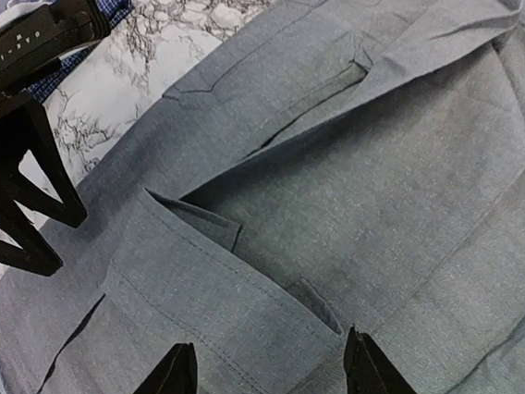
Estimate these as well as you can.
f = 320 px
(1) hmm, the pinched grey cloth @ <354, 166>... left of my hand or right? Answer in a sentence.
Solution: The side of the gripper that the pinched grey cloth @ <354, 166> is on is the right.
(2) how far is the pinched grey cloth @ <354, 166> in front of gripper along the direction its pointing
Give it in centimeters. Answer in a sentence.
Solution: Measured along the approach axis, the fingertips are short of the pinched grey cloth @ <354, 166> by 10.0 cm.
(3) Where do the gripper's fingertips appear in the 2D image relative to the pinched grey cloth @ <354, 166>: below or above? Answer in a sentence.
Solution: The gripper's fingertips appear below the pinched grey cloth @ <354, 166> in the 2D image.
